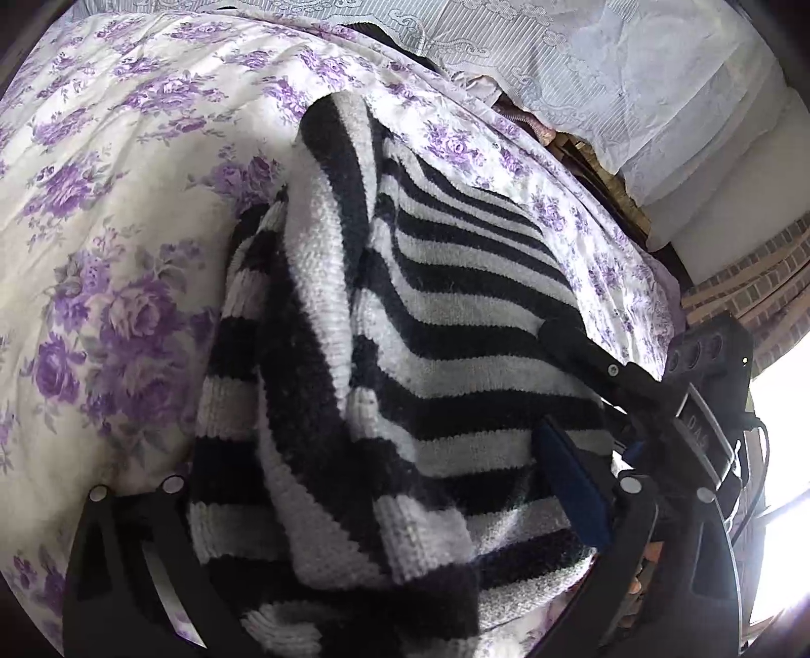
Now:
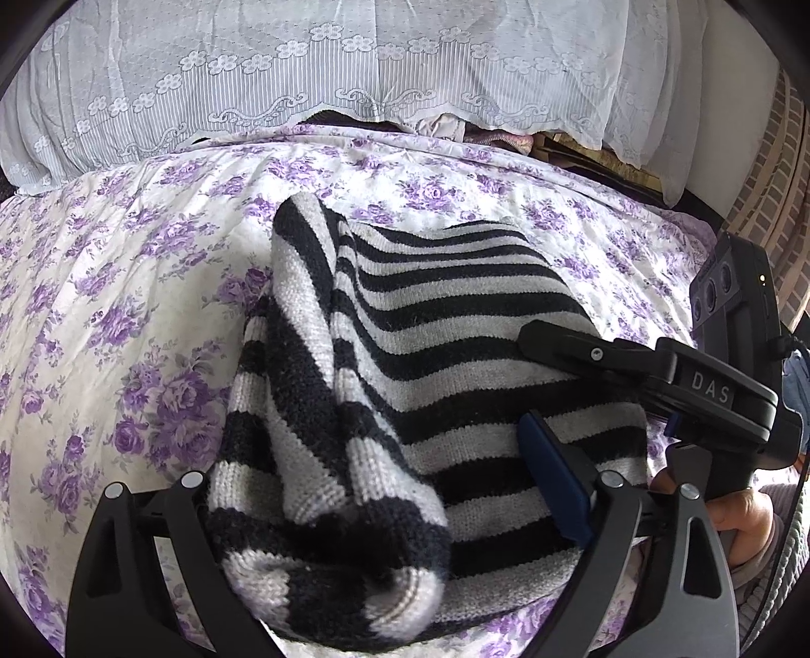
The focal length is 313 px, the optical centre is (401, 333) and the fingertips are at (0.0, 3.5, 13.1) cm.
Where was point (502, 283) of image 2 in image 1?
[534, 278]
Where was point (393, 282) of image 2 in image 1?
[427, 230]
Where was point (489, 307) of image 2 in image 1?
[524, 299]
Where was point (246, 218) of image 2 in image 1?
[264, 97]
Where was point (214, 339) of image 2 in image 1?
[195, 239]
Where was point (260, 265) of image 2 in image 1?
[268, 156]
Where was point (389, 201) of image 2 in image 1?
[411, 137]
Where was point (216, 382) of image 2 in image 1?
[188, 303]
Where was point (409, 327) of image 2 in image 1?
[442, 292]
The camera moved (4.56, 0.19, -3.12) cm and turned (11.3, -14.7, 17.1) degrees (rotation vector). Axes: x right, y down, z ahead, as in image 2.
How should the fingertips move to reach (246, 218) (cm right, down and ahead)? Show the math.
Match in image 1: (264, 97)
Lens distortion: too large to triangulate
Depth by eye ≈ 22.0 cm
Right of the camera ≈ -12.7 cm
Down from the camera ≈ -9.3 cm
From the fingertips = (right, down, depth) - fingertips = (-12.7, -9.3, 22.0) - (0.0, 3.5, 13.1) = (-12.7, -12.8, 8.9) cm
Between the fingers? no
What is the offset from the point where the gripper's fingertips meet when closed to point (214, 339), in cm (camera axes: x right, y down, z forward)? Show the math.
Match in image 1: (195, 239)
Lens distortion: noticeable, but triangulation still works here
Corrected for the turn = (195, 239) rotated by (-11.3, 14.7, -17.1) degrees = (291, 354)
Shift in x = 291 - 214 = 77 px
Pixels from centre = 291 - 401 = -110 px
Depth = (focal length * move right - pixels from centre * move ahead) / shift = (313 * 4.56 - (-110) * (-3.12)) / 77 = (1427.28 - 343.2) / 77 = 1084.08 / 77 = 14.1 cm
Right of the camera ≈ -9.7 cm
Down from the camera ≈ 0.3 cm
From the fingertips = (right, down, depth) - fingertips = (-9.7, 0.3, 14.1) - (0.0, 3.5, 13.1) = (-9.7, -3.2, 1.0) cm
Between the fingers? no
